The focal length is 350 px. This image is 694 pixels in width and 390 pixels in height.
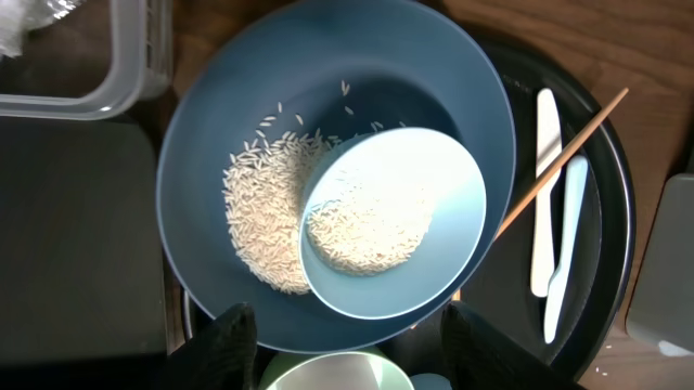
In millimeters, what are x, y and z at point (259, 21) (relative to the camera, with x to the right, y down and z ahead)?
(-40, -77, 155)

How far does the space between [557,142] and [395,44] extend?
0.162m

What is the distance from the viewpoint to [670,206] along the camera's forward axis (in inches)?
12.50

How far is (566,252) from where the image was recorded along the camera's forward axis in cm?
29.7

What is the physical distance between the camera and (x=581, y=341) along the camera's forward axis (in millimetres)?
327

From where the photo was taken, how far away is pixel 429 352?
0.298 m

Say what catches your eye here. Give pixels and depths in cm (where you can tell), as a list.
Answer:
- chopsticks (564,160): 26.3 cm
- shallow black tray (75,238): 21.3 cm
- small white dish (412,163): 23.1 cm
- large blue bowl (249,141): 20.5 cm
- clear tub (146,54)
- round black tray (607,238): 30.9 cm

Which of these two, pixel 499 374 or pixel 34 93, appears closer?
pixel 499 374

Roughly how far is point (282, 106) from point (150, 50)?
76 millimetres

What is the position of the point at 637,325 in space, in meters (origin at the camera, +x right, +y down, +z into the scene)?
(0.282, 0.128, 0.343)

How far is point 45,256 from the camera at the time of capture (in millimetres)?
211

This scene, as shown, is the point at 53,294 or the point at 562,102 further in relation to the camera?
the point at 562,102

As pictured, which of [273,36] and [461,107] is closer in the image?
[273,36]

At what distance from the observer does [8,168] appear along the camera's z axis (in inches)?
7.80

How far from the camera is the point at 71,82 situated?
195 millimetres

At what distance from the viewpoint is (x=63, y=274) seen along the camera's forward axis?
0.216 m

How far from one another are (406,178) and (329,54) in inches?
3.78

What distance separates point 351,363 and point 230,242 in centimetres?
13.6
